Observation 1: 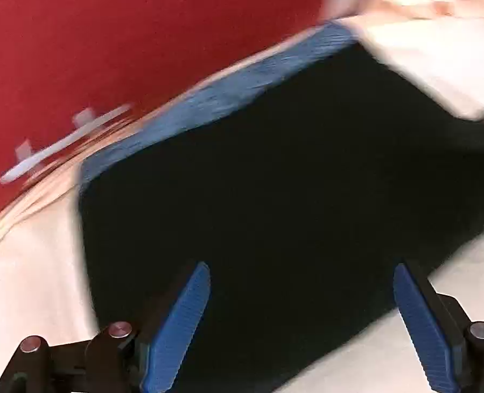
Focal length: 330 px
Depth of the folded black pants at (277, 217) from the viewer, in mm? approx. 206 millimetres
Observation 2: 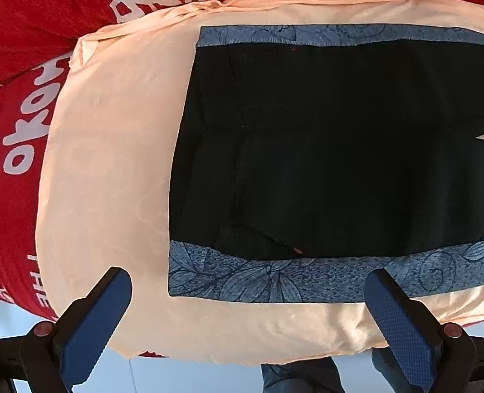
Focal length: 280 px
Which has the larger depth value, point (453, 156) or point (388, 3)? point (388, 3)
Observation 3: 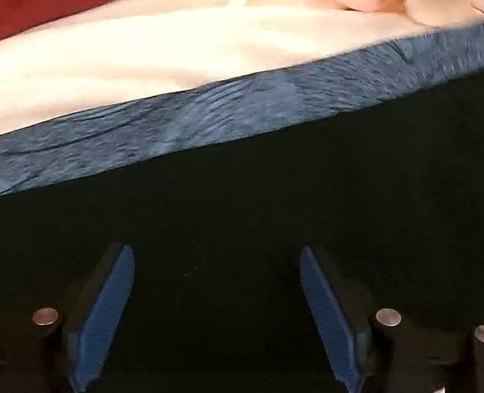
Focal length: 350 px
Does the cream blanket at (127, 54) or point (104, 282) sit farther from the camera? the cream blanket at (127, 54)
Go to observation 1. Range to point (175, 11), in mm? approx. 208 millimetres
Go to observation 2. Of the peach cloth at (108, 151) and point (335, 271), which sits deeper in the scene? the peach cloth at (108, 151)
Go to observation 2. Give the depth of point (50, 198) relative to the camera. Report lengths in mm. approx. 357 millimetres
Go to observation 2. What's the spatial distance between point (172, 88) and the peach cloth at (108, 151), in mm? approx. 122 millimetres
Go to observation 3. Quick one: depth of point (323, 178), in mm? approx. 132 millimetres
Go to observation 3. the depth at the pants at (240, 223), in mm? approx. 125 millimetres
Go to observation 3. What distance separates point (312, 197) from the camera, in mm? approx. 130 millimetres
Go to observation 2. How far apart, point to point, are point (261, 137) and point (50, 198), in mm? approx. 326 millimetres
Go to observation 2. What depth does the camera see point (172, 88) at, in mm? approx. 345 millimetres
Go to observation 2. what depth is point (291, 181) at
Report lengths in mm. approx. 282 millimetres
